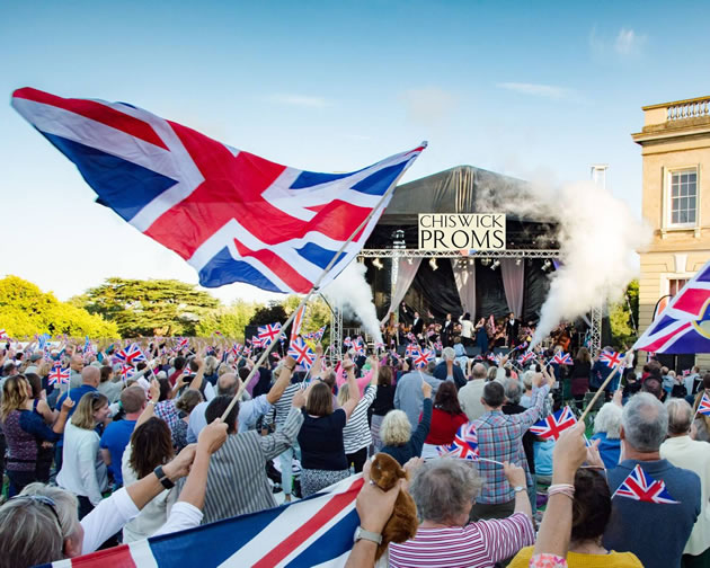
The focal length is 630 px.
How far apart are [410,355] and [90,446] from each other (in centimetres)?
701

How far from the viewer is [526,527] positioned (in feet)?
7.95

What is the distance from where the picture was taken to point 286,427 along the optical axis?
3.56 metres

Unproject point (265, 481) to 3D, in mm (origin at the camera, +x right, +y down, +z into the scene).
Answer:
(-474, 1046, 3309)

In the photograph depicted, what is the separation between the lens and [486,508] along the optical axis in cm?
404

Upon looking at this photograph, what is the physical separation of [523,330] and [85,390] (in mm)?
17934

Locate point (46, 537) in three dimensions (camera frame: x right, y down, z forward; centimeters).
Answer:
(-79, 65, 161)

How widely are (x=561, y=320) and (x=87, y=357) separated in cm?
1518

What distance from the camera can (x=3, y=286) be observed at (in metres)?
32.1

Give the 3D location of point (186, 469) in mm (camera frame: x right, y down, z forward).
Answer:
(-610, 671, 2266)

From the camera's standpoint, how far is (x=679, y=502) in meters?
2.71

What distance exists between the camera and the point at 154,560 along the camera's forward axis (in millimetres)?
1750

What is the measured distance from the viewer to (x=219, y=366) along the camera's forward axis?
27.0 ft

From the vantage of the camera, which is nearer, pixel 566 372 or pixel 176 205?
pixel 176 205

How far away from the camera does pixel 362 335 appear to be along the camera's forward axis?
849 inches

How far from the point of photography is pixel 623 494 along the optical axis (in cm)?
269

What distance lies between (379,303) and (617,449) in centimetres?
1879

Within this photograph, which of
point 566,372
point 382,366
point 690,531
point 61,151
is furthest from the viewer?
point 566,372

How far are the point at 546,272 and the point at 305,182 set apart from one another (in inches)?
757

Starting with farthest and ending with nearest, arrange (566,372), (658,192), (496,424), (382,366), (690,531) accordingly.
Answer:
(658,192)
(566,372)
(382,366)
(496,424)
(690,531)

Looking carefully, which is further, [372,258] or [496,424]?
[372,258]

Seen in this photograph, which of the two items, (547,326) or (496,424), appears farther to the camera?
(547,326)

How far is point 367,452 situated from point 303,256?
3487 millimetres
